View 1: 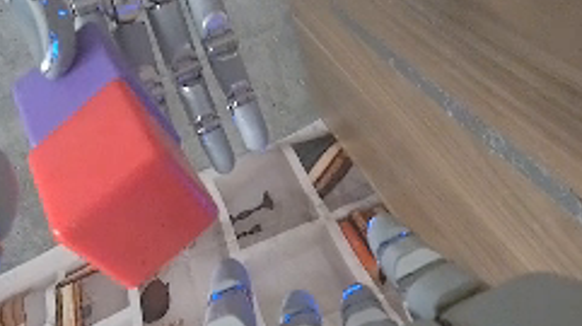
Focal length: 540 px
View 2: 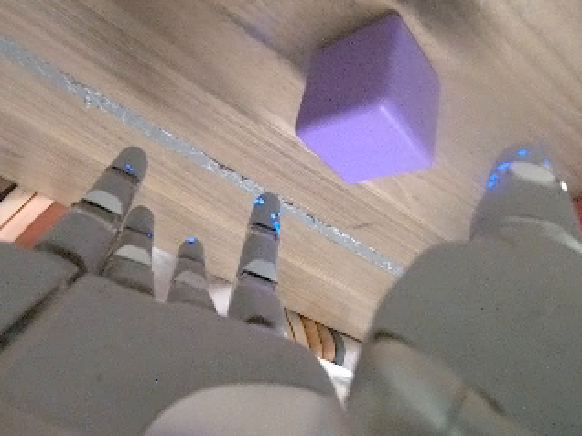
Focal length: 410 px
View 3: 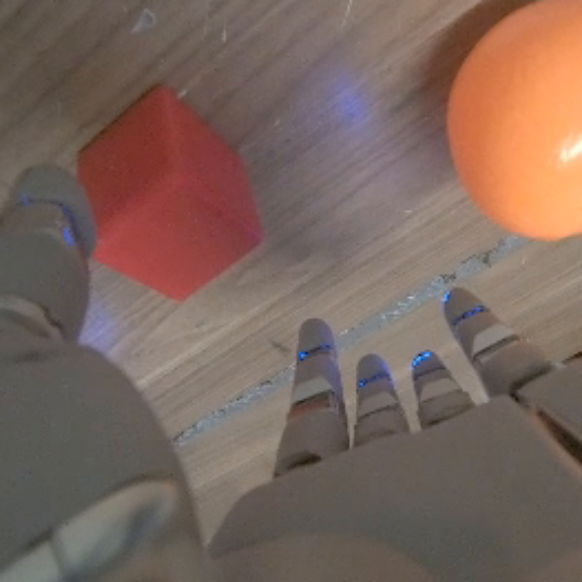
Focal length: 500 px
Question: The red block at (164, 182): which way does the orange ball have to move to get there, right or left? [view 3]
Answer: left

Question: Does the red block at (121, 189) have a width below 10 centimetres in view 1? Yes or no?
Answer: yes

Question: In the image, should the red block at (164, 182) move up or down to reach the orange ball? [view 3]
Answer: up

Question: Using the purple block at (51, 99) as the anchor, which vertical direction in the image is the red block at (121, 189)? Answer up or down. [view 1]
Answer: down

